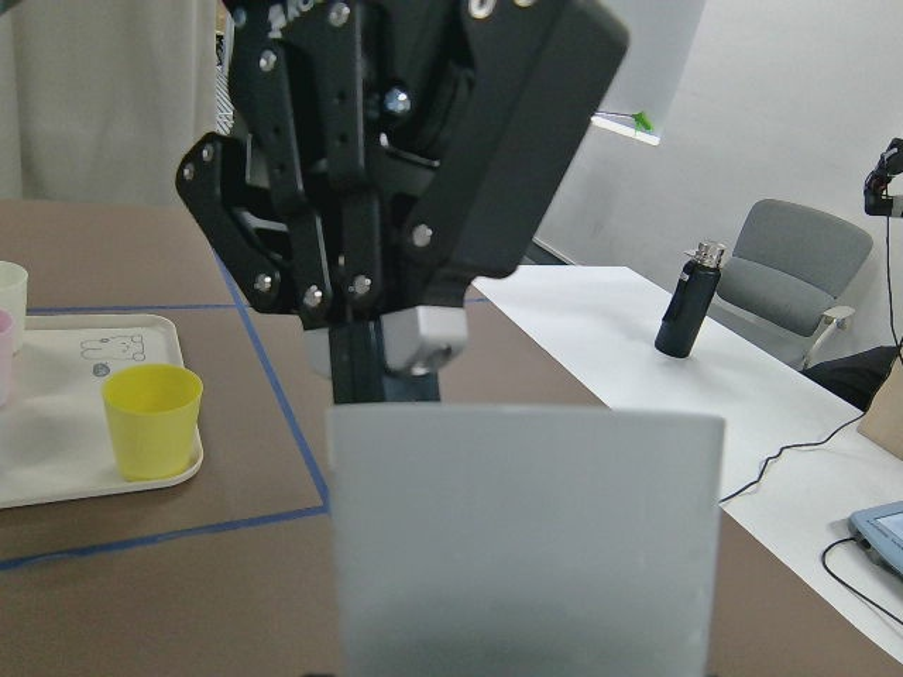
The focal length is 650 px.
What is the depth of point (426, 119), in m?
0.154
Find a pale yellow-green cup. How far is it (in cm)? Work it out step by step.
Position in the image: (151, 401)
Edges: (152, 364), (152, 478)
Span in the image = 478 - 364 = 114 px
True span ~ 9.8 cm
Depth = focal length * true span / span in the image = 650 * 9.8 / 114 = 55.9 cm
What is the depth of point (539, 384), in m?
0.861
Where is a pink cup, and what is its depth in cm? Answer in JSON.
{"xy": [7, 327], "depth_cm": 59.5}
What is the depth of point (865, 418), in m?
1.146
